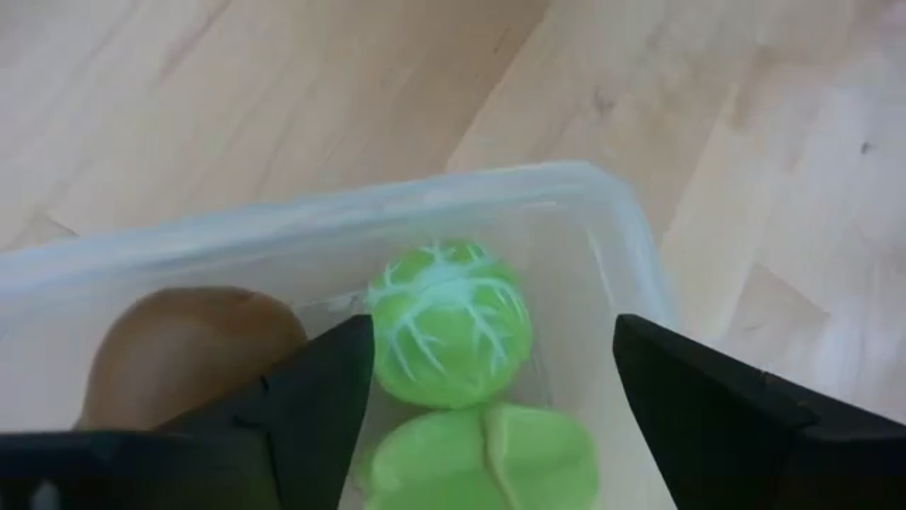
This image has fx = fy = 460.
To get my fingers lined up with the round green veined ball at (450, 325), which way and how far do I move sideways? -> 0.5 inches to the left.
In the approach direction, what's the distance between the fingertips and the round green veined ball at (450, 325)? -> 0.4 inches.
